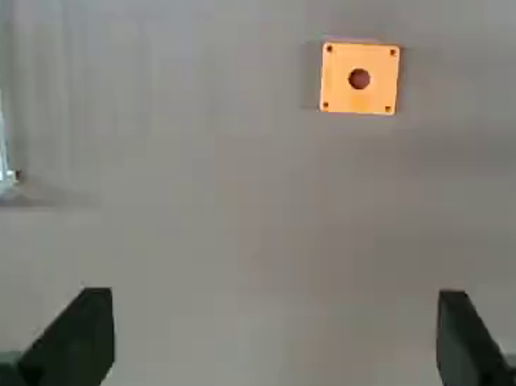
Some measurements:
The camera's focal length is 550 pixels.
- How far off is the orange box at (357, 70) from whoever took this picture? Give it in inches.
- 22.3 in
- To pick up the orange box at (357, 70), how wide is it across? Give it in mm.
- 78 mm
